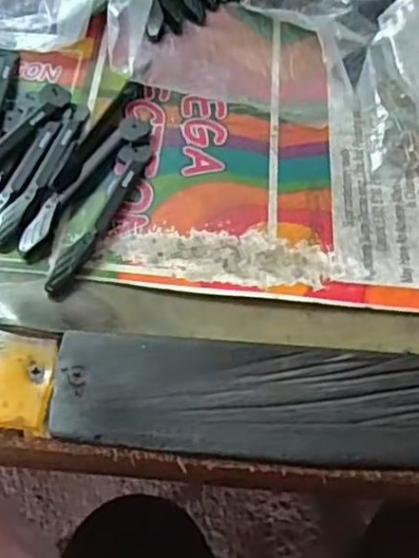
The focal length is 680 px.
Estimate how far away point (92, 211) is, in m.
0.335
